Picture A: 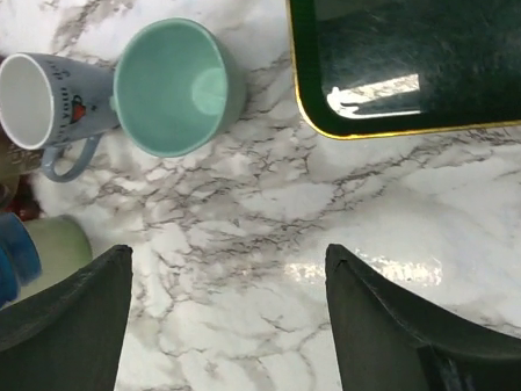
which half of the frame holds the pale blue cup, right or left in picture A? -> Left
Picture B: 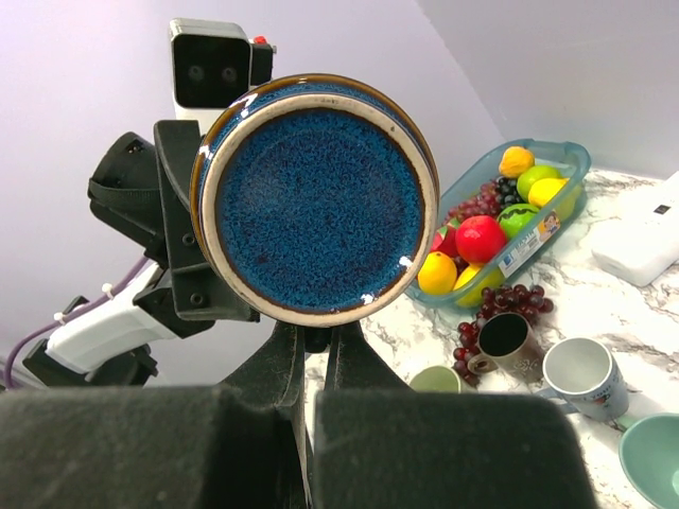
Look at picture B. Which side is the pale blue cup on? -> Right
